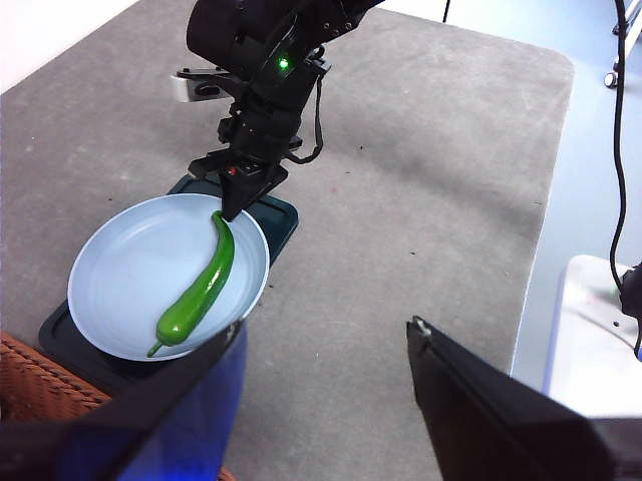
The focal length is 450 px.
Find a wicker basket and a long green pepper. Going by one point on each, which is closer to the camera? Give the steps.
Wicker basket: pixel (38, 390), depth ~ 38.5 cm
Long green pepper: pixel (177, 323), depth ~ 44.3 cm
Compare the depths: 38.5 < 44.3
Closer to the camera: wicker basket
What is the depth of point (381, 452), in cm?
39.4
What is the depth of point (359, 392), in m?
0.42
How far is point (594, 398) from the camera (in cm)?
43.3
